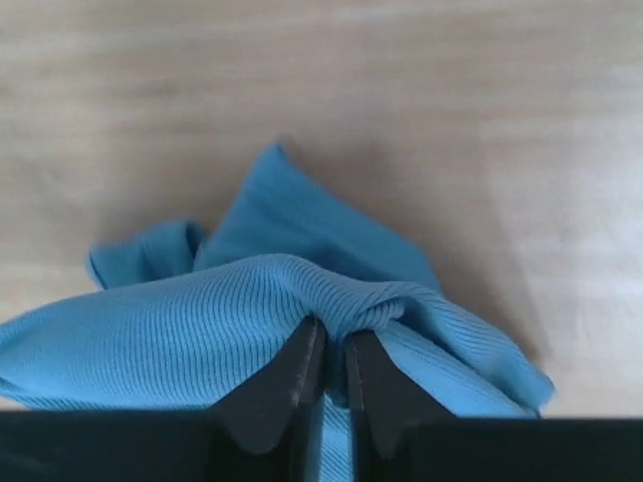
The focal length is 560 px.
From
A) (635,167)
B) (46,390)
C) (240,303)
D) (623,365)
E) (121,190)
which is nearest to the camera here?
(240,303)

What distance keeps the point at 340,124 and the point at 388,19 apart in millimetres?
43

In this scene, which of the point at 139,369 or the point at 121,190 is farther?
the point at 121,190

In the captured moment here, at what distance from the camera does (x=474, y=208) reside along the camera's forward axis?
0.727ft

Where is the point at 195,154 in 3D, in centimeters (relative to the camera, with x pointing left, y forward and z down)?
(5.4, 24.6, -3.7)

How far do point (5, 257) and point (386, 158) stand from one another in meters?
0.207

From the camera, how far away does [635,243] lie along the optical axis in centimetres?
20.9

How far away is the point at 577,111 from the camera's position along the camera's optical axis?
19.9 cm

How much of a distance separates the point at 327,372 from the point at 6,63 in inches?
8.80

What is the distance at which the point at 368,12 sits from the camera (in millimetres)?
208

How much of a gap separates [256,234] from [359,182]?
0.154 feet

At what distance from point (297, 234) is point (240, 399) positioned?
0.138m

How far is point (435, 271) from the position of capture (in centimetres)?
23.5

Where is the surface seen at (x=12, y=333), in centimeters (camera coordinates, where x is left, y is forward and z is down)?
(10.4, 19.0, 3.1)

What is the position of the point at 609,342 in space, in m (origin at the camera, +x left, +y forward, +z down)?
(-0.119, 0.225, 0.042)

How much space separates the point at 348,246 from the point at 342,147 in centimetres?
4.0

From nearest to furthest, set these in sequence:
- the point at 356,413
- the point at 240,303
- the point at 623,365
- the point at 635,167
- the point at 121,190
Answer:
the point at 356,413
the point at 240,303
the point at 635,167
the point at 623,365
the point at 121,190

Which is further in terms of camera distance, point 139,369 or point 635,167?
point 635,167

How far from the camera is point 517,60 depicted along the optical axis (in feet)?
0.655

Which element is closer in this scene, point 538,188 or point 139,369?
point 139,369

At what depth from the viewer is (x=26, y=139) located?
267 millimetres

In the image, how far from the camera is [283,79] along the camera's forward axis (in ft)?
0.737

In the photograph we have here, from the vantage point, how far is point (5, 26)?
0.819 feet
